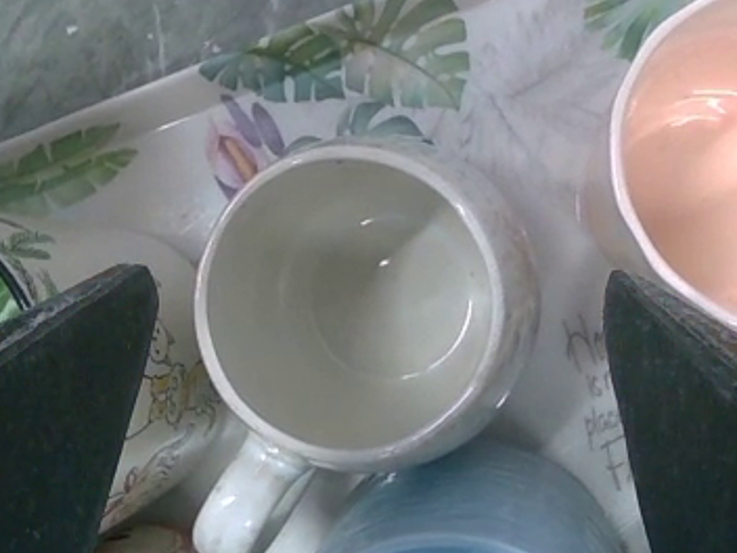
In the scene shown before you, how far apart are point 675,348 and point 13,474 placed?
85 millimetres

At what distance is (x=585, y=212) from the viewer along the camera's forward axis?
276mm

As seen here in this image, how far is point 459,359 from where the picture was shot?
0.277 meters

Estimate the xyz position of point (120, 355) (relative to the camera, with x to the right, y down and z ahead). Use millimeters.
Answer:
(-41, 13, 140)

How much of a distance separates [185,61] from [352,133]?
7.4 centimetres

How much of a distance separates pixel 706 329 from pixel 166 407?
17.5cm

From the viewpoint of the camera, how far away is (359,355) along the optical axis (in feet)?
0.929

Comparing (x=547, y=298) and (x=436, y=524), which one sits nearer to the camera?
(x=436, y=524)

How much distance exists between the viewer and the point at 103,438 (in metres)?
0.133

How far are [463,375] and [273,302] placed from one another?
2.75 inches

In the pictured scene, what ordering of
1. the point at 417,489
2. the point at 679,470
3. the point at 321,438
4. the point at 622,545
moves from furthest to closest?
the point at 622,545, the point at 417,489, the point at 321,438, the point at 679,470

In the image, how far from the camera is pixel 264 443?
0.721 feet

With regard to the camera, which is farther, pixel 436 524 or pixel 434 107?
pixel 434 107

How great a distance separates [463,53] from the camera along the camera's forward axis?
287mm

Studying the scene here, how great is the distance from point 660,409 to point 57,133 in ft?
0.846

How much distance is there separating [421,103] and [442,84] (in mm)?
10

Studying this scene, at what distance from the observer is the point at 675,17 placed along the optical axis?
18.8cm

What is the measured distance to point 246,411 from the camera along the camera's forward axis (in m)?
0.208

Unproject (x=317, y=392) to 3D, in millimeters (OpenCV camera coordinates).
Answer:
(-15, 34, 246)

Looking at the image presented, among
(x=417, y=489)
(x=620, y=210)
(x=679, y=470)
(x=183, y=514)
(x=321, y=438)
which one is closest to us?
(x=679, y=470)

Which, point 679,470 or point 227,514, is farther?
point 227,514

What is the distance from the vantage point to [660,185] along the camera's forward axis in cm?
26.5

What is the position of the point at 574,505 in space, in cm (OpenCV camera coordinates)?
(6.1, 6.8, 24.7)
